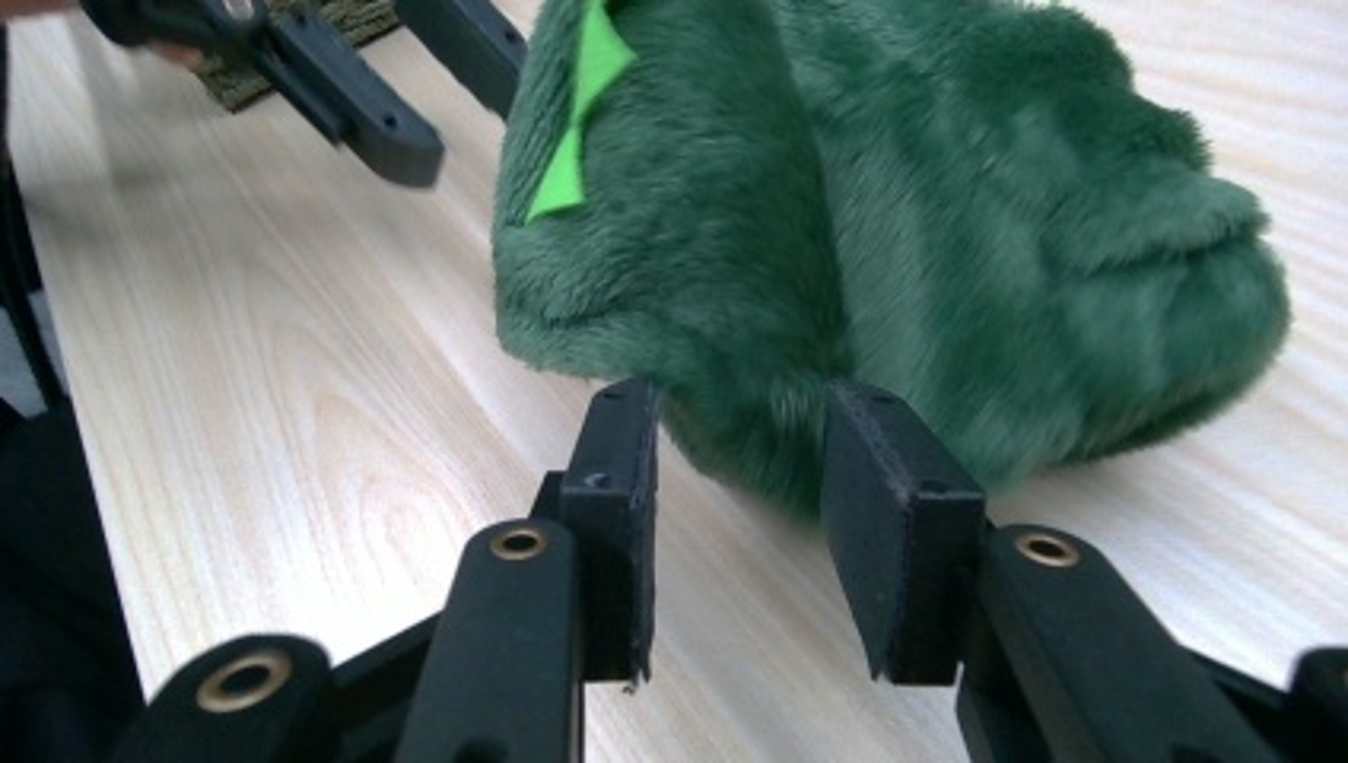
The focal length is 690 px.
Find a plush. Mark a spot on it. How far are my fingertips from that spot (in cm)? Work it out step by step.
Where the fingertips would meet: at (727, 421), depth ≈ 11.2 cm
Plush: at (888, 224), depth ≈ 13.8 cm
Forward = object depth - fingertip depth = 13.8 - 11.2 = 2.6 cm
Right of the fingertips ≈ 3.4 cm
Down from the fingertips ≈ -3.8 cm
Distance = √(forward² + right² + down²) = √(2.6² + 3.4² + (-3.8)²) = 5.7 cm
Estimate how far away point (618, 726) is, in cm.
14.6
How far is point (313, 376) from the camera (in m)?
0.218
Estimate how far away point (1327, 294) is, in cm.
17.3
